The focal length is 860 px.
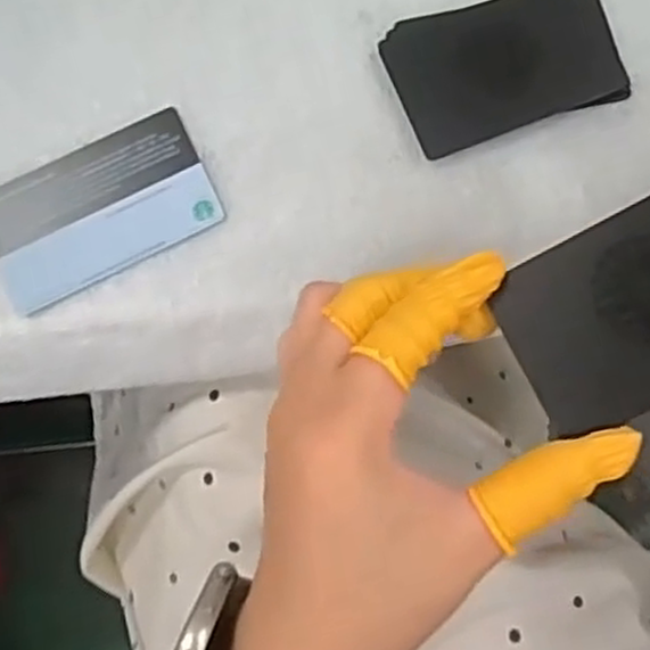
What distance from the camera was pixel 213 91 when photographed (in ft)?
1.12

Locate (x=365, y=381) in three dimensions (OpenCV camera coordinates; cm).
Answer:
(1.1, 1.4, 24.3)

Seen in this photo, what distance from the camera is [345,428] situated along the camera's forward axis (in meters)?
0.24

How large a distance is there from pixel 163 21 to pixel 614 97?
0.617 feet

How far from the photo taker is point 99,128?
34.1 cm

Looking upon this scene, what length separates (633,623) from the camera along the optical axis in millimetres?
355

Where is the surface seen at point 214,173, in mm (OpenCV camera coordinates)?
(-44, -61, 335)

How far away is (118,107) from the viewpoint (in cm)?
34.2

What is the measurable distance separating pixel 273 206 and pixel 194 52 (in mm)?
76

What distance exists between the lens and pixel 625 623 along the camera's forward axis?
354 mm

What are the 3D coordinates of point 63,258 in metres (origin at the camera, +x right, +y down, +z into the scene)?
(-0.100, -0.027, 0.333)

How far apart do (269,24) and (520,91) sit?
0.353ft

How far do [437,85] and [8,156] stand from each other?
0.17m

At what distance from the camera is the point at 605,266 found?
0.843ft

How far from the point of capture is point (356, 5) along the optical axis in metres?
0.34

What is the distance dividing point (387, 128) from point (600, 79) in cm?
8.7

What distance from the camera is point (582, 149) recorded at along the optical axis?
326mm
